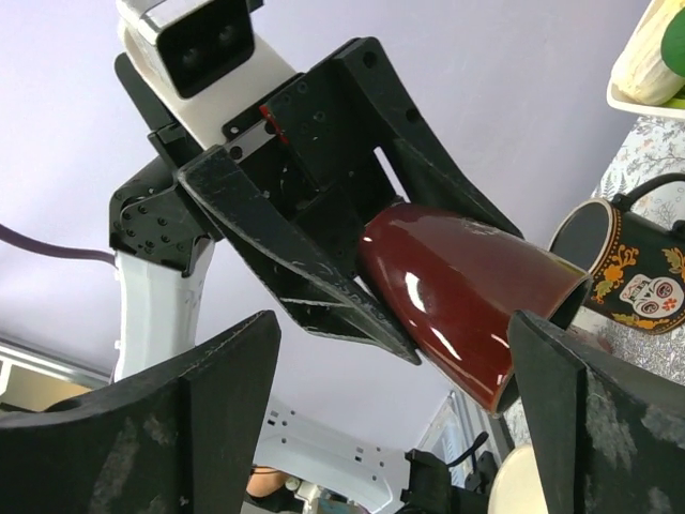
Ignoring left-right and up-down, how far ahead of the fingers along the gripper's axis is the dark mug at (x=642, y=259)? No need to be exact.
For the fingertips to be even with the dark mug at (x=642, y=259), the arm must advance 18 cm.
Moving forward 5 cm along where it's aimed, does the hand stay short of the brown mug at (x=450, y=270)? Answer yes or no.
No.
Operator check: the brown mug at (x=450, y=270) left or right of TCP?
To center on the brown mug at (x=450, y=270), the arm must translate right.
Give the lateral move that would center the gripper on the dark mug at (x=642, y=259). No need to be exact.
Taken left-right from the claw, the dark mug at (x=642, y=259) is located 22 cm right.
